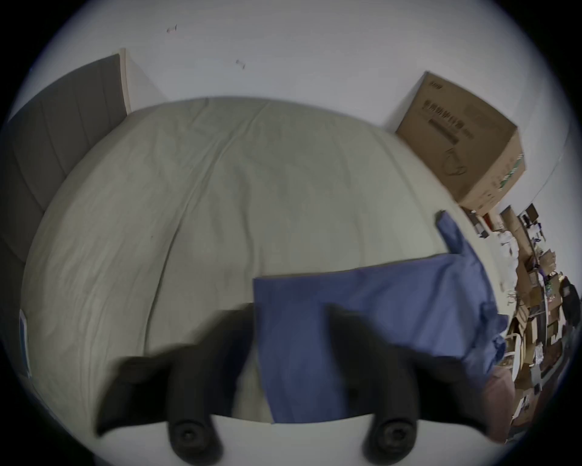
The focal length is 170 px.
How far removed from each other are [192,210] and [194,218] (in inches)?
0.62

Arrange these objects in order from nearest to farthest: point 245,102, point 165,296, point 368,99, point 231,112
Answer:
point 165,296
point 231,112
point 245,102
point 368,99

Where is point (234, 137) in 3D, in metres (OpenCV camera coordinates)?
(-0.135, -0.230, 0.358)

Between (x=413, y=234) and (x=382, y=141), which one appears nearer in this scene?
(x=413, y=234)

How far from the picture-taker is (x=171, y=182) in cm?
24.1

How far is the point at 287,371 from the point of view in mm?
119

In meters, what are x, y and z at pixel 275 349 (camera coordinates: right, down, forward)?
(-0.014, 0.102, 0.130)

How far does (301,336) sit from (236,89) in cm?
90.4

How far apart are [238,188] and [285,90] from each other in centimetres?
69.3

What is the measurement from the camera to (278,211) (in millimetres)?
250

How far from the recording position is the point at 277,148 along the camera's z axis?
357mm

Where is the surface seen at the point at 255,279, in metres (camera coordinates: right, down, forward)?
(-0.040, 0.051, 0.186)

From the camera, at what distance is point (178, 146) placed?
1.004 ft

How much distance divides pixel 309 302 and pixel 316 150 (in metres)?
0.357

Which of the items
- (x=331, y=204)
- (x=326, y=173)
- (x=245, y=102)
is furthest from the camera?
(x=245, y=102)

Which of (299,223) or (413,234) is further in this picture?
(413,234)

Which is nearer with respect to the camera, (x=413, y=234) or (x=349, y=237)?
(x=349, y=237)

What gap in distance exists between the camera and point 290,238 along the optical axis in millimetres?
227

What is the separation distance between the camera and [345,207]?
0.939 feet

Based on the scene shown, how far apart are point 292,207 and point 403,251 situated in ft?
0.680

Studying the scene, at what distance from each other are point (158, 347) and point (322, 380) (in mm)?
166

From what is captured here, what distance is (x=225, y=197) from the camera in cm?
24.5

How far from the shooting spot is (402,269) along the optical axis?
0.650ft
